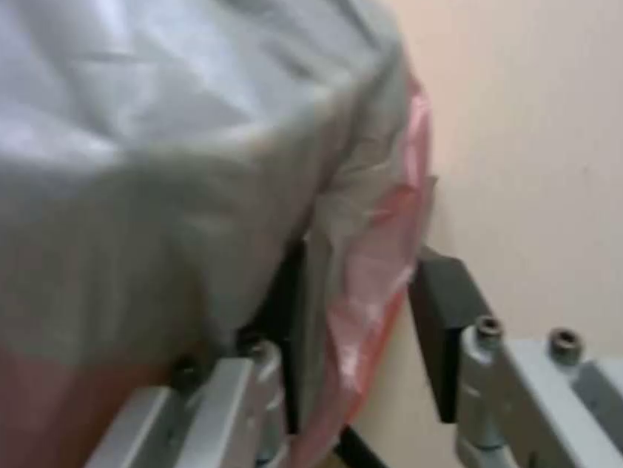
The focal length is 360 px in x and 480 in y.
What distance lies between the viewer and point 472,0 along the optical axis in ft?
1.80

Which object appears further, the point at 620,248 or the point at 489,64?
the point at 489,64

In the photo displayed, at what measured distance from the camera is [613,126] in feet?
1.52

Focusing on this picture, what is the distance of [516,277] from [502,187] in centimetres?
10.4

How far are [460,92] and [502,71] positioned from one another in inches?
2.45

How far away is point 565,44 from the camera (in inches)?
19.24

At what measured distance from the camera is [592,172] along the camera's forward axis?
47.8cm

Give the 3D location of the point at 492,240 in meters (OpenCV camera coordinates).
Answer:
(0.282, 0.007, 0.548)

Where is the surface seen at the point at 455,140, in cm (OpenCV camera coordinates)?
(23.3, -11.4, 57.2)

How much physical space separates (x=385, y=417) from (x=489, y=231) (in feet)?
1.02

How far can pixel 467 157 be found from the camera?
0.56 meters

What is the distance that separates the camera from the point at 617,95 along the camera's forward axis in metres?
0.46

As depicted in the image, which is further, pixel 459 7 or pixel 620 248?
pixel 459 7

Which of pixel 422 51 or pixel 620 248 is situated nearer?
pixel 620 248

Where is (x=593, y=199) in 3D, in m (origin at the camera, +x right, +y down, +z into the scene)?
(0.391, -0.036, 0.478)

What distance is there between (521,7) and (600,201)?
0.782ft

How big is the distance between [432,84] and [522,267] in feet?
0.85

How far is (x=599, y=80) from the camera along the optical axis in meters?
0.47

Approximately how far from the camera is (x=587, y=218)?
482 millimetres

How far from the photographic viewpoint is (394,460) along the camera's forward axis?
652 millimetres

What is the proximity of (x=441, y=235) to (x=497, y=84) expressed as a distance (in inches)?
7.65
